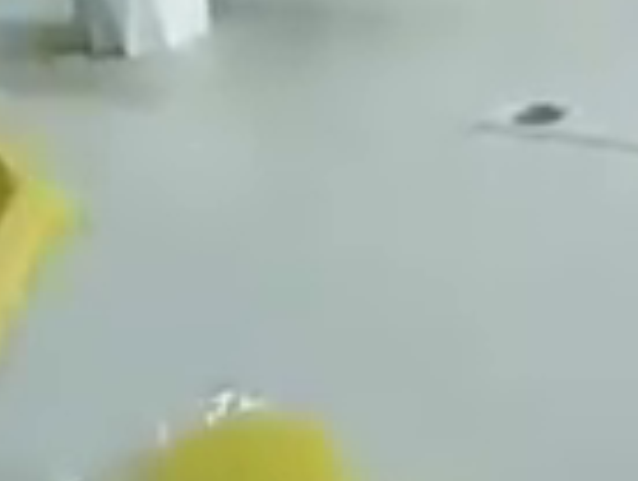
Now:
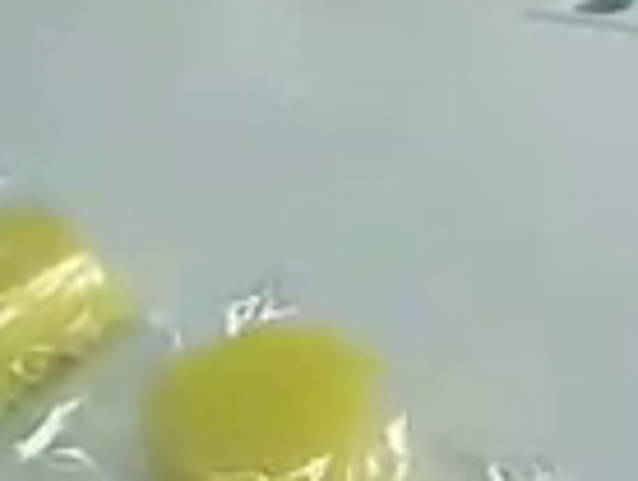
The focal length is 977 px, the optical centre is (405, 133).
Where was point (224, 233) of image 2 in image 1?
[192, 333]
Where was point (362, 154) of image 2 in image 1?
[320, 258]
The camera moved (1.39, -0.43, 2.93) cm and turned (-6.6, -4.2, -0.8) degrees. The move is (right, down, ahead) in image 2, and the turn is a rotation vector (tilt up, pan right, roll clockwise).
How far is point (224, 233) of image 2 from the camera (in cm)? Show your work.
In image 1: (192, 333)
Lens distortion: too large to triangulate
Depth by eye ≈ 44.4 cm
